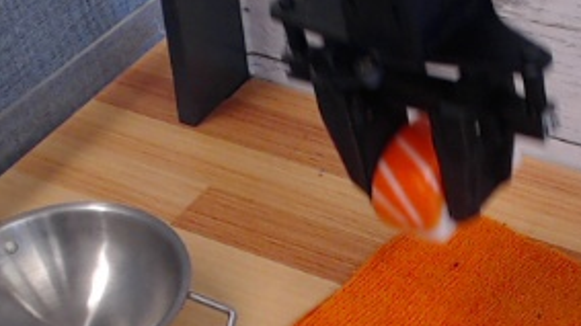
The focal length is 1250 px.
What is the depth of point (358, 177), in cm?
43.5
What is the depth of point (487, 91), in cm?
38.4
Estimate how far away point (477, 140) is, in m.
0.39
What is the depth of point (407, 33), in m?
0.37
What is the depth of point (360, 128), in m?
0.42
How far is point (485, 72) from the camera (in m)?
0.37
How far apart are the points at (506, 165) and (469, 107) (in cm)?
4.4
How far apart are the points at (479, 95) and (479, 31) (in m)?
0.02
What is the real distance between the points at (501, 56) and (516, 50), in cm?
0.5
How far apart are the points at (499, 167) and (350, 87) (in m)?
0.06
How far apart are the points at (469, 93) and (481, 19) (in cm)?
2.4
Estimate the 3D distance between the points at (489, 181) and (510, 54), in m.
0.06
